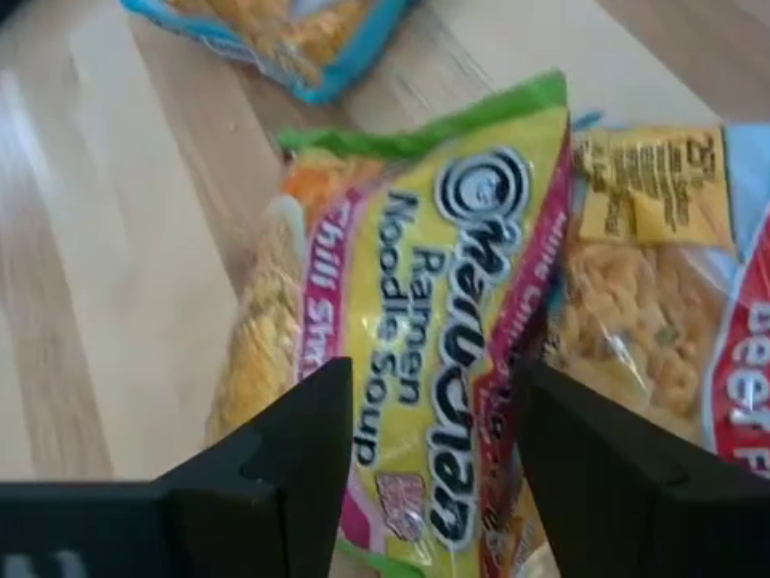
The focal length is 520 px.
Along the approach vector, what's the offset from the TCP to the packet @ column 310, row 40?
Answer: 12.4 centimetres
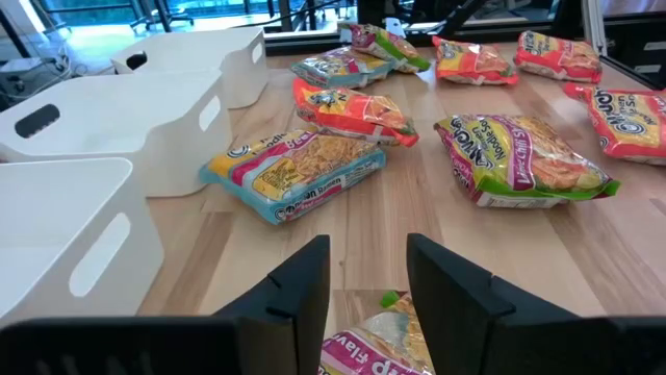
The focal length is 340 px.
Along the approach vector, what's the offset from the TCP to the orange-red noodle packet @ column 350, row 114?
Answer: 24.0 centimetres
